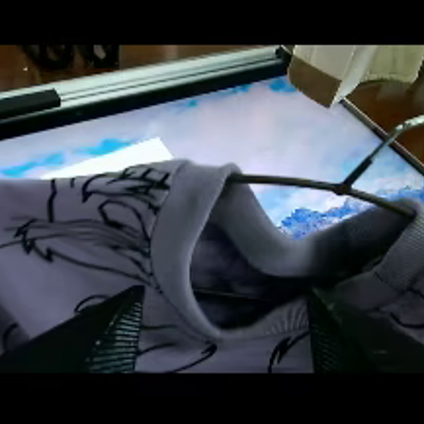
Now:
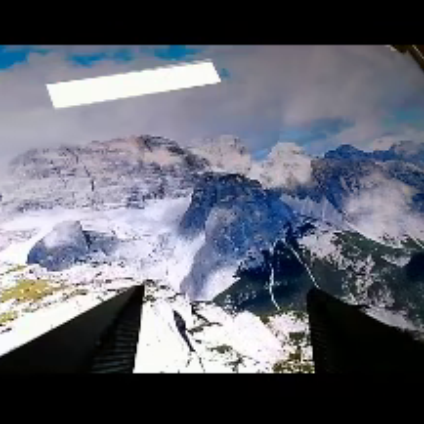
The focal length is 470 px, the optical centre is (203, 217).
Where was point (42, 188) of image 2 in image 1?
out of view
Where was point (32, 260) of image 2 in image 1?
out of view
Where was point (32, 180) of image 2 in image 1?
out of view
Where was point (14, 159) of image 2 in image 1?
out of view
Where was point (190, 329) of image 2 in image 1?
out of view
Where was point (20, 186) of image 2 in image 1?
out of view
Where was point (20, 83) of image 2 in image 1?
out of view
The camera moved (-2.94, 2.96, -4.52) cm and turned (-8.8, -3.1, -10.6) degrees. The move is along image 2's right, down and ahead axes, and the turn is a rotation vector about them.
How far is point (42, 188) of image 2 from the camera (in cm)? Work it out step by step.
Match in image 1: out of view, so can't triangulate
Estimated depth ≈ 64.6 cm
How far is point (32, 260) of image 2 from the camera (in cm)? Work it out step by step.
Match in image 1: out of view, so can't triangulate
Estimated depth ≈ 59.1 cm
